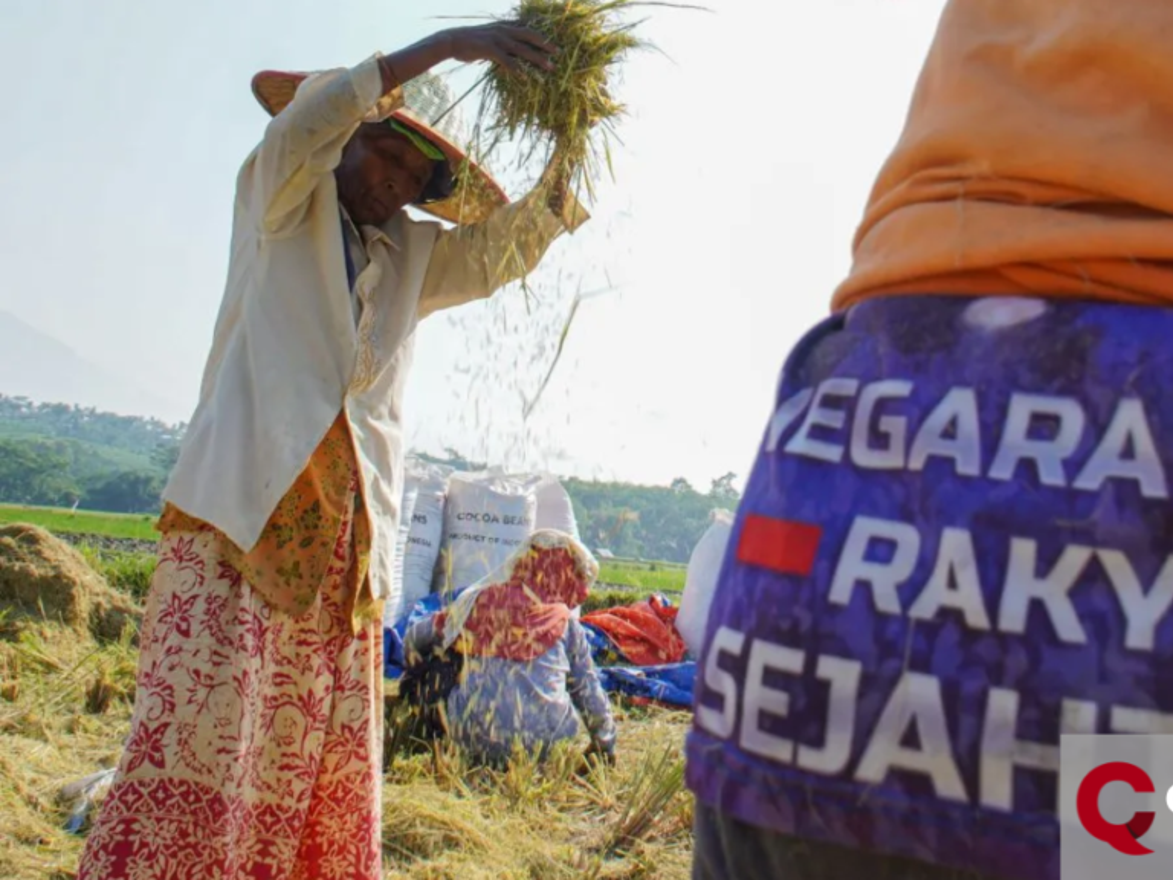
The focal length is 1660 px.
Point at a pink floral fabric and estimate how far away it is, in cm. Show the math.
Location: (248, 734)
Opposite edges: (229, 877), (344, 523)
Apparent size = sqrt((344 - 229)^2 + (877 - 523)^2) = 372 px
Physical size ≈ 71.0 cm
Distance = focal length * physical size / apparent size = 1660 * 71.0 / 372 = 316.8 cm
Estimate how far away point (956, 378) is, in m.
1.794
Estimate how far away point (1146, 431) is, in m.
1.747
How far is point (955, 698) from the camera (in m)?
1.741
